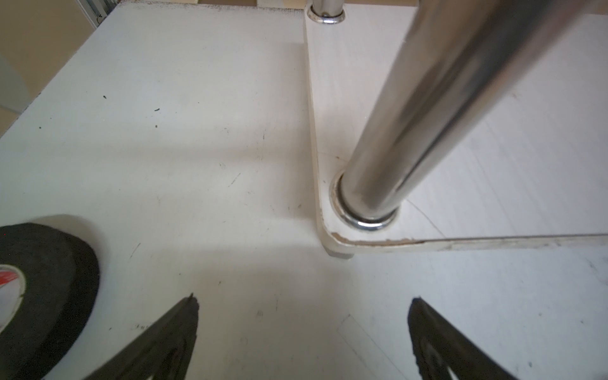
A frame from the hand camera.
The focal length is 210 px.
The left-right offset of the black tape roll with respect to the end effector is 14.0 cm left.
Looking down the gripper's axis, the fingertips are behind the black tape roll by 2.8 cm.
